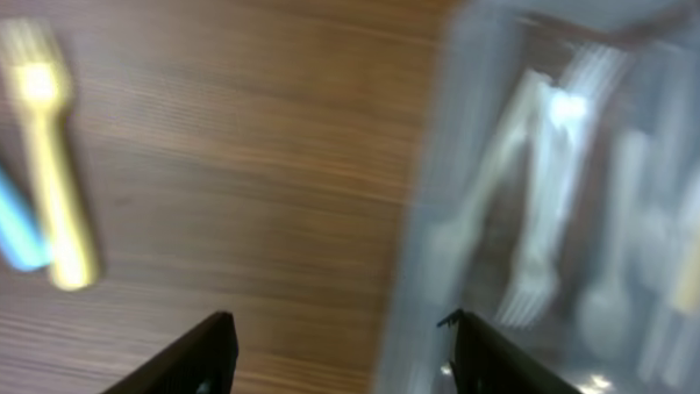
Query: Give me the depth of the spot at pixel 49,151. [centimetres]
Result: About 22.4 cm.
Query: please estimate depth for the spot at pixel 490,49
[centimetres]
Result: About 25.3 cm from the camera.
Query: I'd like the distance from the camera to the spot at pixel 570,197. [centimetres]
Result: Roughly 26.9 cm from the viewpoint.
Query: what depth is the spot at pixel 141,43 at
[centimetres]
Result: I'd estimate 23.0 cm.
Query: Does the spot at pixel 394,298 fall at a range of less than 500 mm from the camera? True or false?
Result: True.
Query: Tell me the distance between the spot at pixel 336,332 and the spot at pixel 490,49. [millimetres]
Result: It comes to 220 mm.
